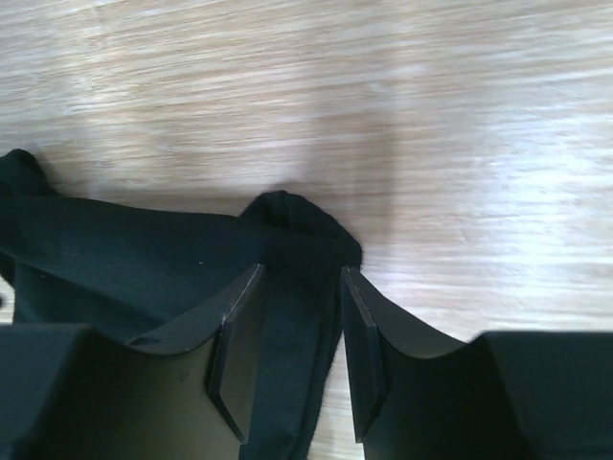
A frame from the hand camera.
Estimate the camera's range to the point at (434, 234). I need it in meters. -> I'd estimate 0.161 meters.
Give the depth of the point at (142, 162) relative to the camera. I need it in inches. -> I'd estimate 7.4 inches.
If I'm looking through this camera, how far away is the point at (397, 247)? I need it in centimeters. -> It's about 16.8 centimeters away.
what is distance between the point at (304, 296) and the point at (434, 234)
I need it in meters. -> Around 0.062 meters.
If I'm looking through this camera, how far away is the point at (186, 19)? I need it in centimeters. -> The point at (186, 19) sits about 15.9 centimeters away.
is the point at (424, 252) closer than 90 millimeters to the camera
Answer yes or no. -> No
